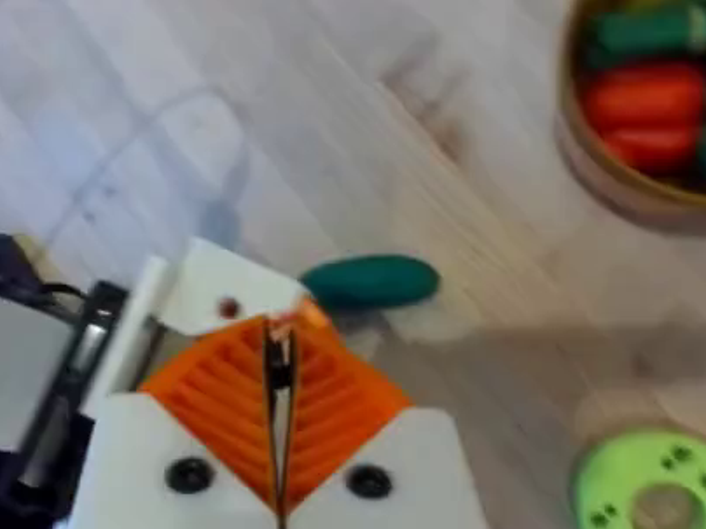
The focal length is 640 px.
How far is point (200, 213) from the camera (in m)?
0.458
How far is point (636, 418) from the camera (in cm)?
37.0
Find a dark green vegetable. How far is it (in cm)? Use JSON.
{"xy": [373, 283], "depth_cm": 39.0}
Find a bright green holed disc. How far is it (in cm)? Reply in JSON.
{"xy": [664, 510], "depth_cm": 36.1}
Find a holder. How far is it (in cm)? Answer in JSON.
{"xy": [210, 297], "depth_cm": 26.3}
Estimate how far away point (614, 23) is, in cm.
31.2
